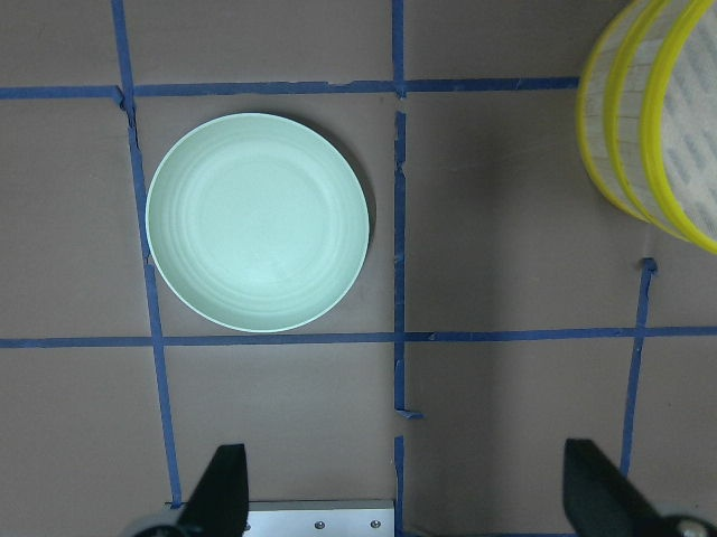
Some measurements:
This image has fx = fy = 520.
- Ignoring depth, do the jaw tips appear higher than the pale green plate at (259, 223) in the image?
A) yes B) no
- B) no
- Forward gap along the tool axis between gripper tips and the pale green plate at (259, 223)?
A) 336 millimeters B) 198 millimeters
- A) 336 millimeters
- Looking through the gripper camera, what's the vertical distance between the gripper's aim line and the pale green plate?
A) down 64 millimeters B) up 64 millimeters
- B) up 64 millimeters
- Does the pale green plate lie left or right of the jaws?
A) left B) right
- A) left
